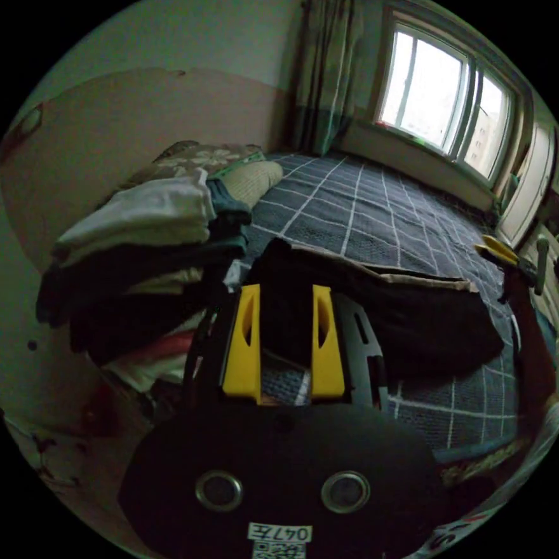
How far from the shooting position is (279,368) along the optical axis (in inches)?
14.78

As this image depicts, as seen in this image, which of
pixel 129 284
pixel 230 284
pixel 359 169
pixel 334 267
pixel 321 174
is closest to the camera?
pixel 129 284

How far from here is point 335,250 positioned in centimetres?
66.4

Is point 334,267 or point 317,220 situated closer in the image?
point 334,267

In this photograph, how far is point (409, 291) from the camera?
0.55 meters

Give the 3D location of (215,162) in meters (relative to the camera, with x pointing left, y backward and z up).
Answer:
(0.282, -0.665, 0.509)

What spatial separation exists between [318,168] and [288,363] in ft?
5.09

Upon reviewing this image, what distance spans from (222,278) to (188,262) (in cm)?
11.5

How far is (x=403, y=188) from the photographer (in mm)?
1482

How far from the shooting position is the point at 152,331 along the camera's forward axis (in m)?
0.29

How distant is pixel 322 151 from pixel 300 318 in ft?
6.75

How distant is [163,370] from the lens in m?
0.31

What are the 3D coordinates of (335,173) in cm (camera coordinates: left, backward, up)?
(-45.7, -131.9, 89.5)

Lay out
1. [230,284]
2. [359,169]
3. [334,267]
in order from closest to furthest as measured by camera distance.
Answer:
1. [230,284]
2. [334,267]
3. [359,169]

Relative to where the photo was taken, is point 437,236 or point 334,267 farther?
point 437,236

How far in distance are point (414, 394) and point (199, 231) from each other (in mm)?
611

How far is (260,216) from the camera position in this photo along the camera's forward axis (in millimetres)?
765

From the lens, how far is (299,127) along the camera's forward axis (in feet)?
5.26

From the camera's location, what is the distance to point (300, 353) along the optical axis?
15.59 inches

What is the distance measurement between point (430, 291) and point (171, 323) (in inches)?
33.83

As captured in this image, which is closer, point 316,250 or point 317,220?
point 316,250

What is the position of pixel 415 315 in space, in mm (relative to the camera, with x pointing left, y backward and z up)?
(-455, -485, -116)

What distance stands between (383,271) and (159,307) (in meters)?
0.68
